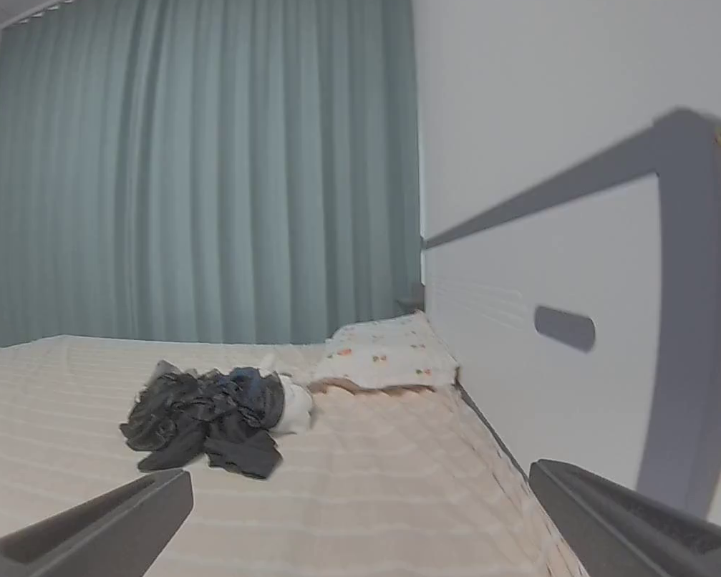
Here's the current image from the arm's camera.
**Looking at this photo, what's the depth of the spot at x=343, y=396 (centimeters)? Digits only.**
96.2

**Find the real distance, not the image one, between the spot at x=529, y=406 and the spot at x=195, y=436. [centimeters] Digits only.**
60.5

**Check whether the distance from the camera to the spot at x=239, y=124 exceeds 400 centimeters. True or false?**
False.

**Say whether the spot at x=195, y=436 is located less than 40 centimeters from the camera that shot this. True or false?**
False.

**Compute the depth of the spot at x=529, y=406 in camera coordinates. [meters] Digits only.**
0.512

